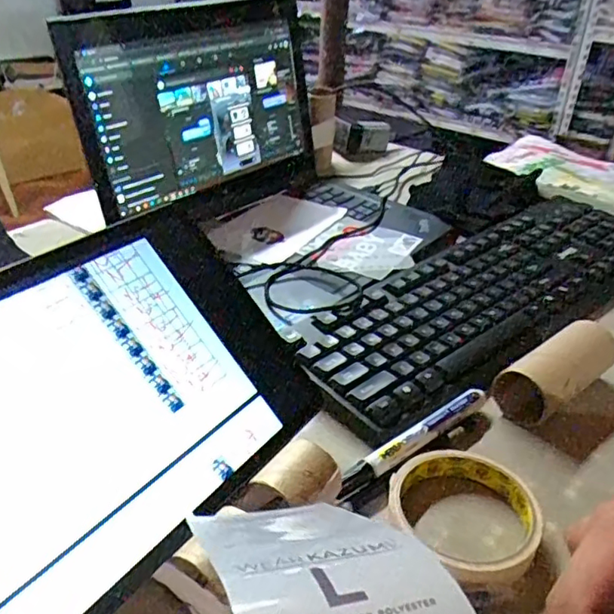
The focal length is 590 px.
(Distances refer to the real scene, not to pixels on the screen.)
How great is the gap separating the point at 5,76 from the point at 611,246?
2478 mm

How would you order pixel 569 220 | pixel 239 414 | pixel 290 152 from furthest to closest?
pixel 290 152, pixel 569 220, pixel 239 414

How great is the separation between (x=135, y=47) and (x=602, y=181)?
798 mm

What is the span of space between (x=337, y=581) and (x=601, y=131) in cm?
267.1

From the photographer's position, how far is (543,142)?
1.095 m

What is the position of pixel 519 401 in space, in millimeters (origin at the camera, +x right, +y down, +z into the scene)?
(150, 67, 413)

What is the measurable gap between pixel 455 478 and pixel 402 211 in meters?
0.390

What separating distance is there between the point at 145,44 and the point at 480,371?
40.6 centimetres

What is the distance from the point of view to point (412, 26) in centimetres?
217.0

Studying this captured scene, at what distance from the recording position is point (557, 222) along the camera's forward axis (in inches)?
24.96

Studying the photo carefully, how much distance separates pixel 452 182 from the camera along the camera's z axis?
75.8cm

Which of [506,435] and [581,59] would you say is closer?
[506,435]

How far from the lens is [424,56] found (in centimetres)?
230.3

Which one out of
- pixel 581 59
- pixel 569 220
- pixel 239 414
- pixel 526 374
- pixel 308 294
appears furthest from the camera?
pixel 581 59

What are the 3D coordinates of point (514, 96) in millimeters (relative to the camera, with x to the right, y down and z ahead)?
(894, -903, 2557)

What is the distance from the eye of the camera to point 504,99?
2576 mm

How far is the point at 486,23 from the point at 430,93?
37.3 centimetres

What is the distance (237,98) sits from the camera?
25.30 inches

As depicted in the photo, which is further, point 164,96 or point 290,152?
point 290,152

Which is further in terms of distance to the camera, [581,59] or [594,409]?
[581,59]

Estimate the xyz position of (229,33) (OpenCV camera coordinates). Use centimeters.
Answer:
(-7.9, -27.8, 60.3)

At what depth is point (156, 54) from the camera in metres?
0.548

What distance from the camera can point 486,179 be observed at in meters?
0.767
